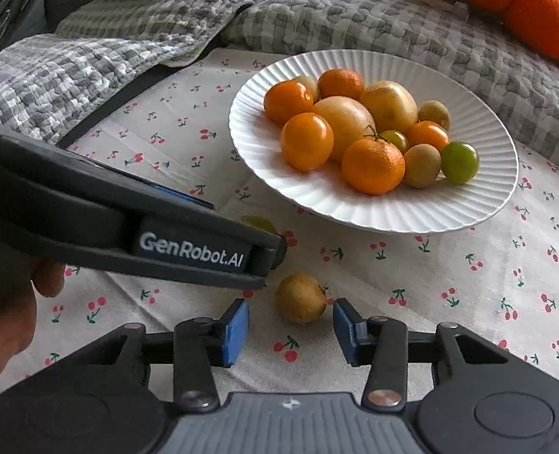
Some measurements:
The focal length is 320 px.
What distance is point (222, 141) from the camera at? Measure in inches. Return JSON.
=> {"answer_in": 9.9}
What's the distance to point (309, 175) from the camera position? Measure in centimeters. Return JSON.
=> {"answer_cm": 19.1}
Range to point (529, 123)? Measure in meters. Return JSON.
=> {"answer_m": 0.233}
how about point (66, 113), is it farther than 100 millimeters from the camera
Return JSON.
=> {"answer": true}
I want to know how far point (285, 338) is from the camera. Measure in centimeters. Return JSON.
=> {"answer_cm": 15.8}
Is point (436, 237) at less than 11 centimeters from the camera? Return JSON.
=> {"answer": false}
